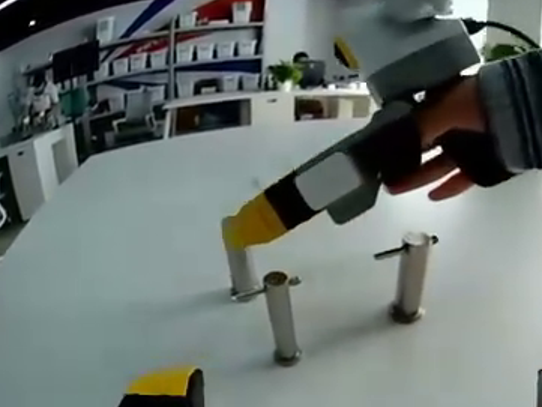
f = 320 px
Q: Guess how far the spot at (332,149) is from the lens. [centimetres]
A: 16.8 centimetres
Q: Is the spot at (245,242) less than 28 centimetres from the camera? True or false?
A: True
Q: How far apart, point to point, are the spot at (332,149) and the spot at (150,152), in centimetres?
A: 76.1 centimetres
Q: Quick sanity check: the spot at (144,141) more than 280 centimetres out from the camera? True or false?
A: True
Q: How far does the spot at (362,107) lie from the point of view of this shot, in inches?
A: 126.8 inches
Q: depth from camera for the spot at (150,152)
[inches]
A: 32.5 inches
